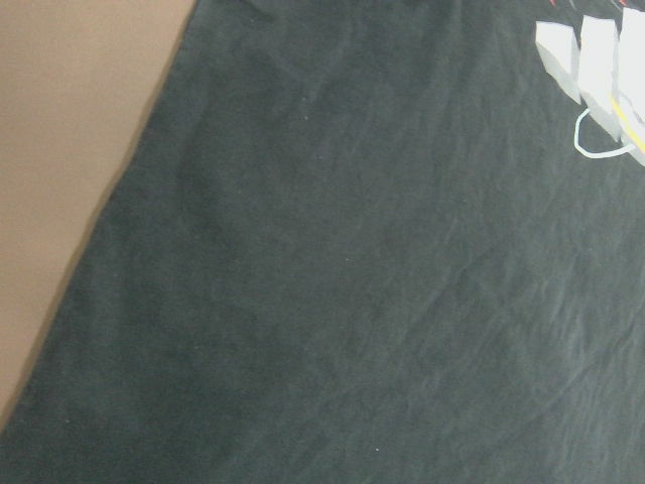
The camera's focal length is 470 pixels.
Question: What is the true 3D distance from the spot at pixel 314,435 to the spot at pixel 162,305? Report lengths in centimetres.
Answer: approx. 10.8 cm

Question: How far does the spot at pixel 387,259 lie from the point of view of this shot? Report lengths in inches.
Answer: approx. 10.6 in

